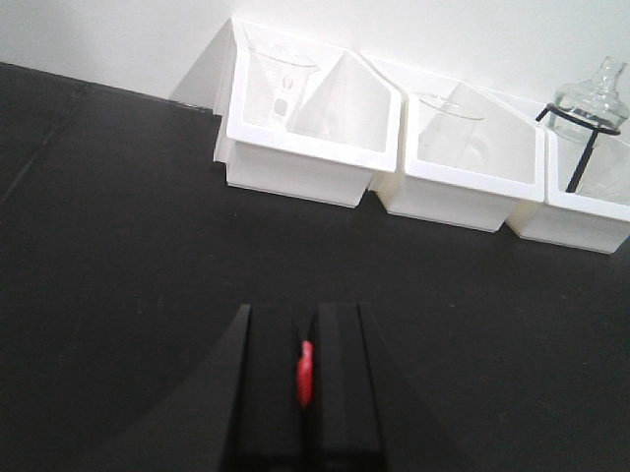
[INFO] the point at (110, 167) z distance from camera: 412 mm.
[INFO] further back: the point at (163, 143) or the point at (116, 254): The point at (163, 143).
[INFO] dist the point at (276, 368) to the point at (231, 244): 277 mm.
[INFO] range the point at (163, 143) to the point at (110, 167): 80 mm.
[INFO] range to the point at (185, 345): 267 mm.
